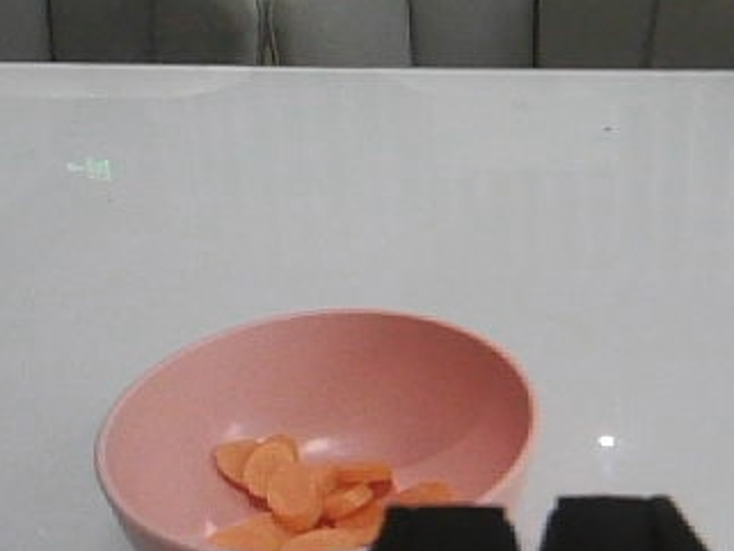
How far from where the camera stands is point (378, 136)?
72.6 cm

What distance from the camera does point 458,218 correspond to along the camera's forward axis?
604mm

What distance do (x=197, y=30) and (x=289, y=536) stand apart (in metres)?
0.761

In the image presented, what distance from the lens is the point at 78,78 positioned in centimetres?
86.9

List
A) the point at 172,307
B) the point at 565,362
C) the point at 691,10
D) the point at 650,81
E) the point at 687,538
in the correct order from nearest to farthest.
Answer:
the point at 687,538
the point at 565,362
the point at 172,307
the point at 650,81
the point at 691,10

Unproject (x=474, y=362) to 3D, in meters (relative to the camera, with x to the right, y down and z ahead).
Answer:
(0.037, 0.030, 0.389)

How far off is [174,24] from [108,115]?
31.1 cm

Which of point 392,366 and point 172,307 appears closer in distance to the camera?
point 392,366

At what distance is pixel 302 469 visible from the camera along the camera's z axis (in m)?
0.391

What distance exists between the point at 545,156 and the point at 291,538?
0.366 m

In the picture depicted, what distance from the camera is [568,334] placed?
0.487 meters

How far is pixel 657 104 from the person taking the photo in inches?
29.14

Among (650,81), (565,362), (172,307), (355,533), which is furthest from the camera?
(650,81)

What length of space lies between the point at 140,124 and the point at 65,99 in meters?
0.085

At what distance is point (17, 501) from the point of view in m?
0.419

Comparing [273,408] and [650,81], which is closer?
[273,408]

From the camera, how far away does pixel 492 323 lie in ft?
1.645

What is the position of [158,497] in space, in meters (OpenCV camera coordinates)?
(-0.065, 0.070, 0.365)

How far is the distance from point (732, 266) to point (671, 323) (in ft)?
0.216

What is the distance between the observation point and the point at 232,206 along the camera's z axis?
2.107 feet

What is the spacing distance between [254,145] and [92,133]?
11.3 cm

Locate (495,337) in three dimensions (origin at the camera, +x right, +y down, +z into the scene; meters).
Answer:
(0.056, 0.027, 0.491)
